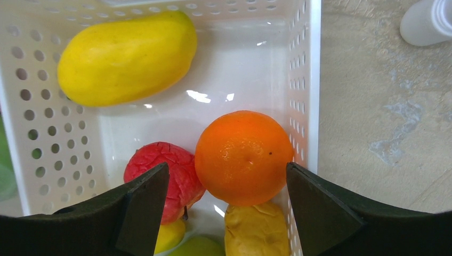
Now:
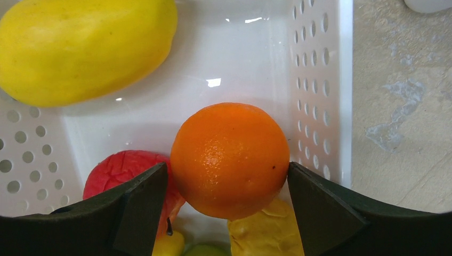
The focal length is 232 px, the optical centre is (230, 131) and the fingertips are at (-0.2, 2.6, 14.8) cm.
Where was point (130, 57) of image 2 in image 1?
[159, 73]
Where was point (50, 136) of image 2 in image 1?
[88, 129]
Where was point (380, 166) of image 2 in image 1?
[382, 178]
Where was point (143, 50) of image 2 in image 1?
[169, 68]
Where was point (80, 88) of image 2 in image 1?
[118, 93]
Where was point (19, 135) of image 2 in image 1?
[67, 126]
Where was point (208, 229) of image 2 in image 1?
[208, 223]
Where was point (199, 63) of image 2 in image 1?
[212, 80]
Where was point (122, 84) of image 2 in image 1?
[150, 92]
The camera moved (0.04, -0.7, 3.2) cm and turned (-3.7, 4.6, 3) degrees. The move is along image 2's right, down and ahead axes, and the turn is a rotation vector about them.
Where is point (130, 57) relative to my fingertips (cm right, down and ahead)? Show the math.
Match in image 1: (159, 73)
Lens distortion: small
Without the rotation = (159, 73) rotated by (3.7, -4.6, -3) degrees = (133, 59)
Disparity in x = 133 - 130 = 3 px, too small to triangulate
Estimated depth: about 13.7 cm
Right of the camera = (x - centre x) * depth / focal length = (130 - 230) * 13.7 / 232 = -5.9 cm
Down from the camera = (y - centre y) * depth / focal length = (57 - 131) * 13.7 / 232 = -4.4 cm
Offset = (right, down, depth) - fingertips = (-5.9, -4.4, 13.7) - (-0.2, 2.6, 14.8) = (-5.7, -7.0, -1.1) cm
Would the fingertips close on that exact spot? no
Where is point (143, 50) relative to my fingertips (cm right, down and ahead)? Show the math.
Match in image 1: (169, 68)
Lens distortion: small
Without the rotation = (169, 68) rotated by (3.7, -4.6, -3) degrees = (143, 54)
Disparity in y = 54 - 50 = 4 px, too small to triangulate
Estimated depth: about 13.7 cm
Right of the camera = (x - centre x) * depth / focal length = (143 - 230) * 13.7 / 232 = -5.1 cm
Down from the camera = (y - centre y) * depth / focal length = (50 - 131) * 13.7 / 232 = -4.8 cm
Offset = (right, down, depth) - fingertips = (-5.1, -4.8, 13.7) - (-0.2, 2.6, 14.8) = (-4.9, -7.4, -1.1) cm
Would the fingertips close on that exact spot? no
